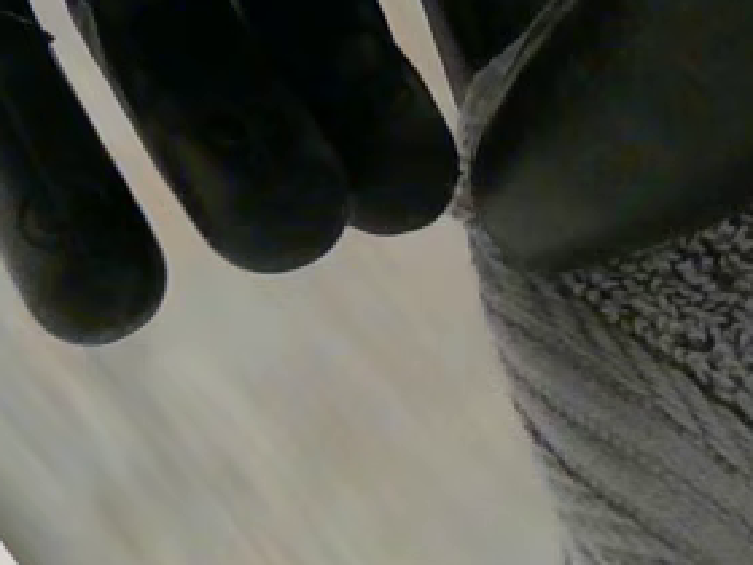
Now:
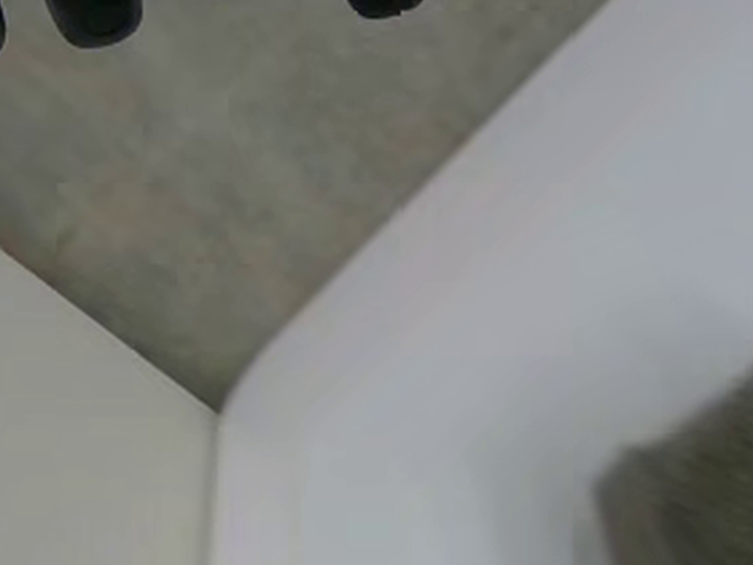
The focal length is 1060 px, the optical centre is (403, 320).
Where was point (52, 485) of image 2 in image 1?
out of view
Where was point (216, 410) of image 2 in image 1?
out of view
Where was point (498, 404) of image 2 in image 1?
out of view
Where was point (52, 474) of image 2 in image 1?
out of view
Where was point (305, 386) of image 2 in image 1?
out of view
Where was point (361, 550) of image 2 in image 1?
out of view
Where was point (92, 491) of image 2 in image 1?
out of view
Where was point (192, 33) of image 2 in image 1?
out of view
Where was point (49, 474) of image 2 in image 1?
out of view
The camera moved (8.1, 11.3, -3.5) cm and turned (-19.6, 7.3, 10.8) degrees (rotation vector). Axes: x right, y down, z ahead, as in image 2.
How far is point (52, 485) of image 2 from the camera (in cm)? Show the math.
Match in image 1: out of view, so can't triangulate
Depth by eye ≈ 46.8 cm
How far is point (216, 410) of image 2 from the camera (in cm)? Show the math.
Match in image 1: out of view, so can't triangulate
Depth by eye ≈ 66.8 cm
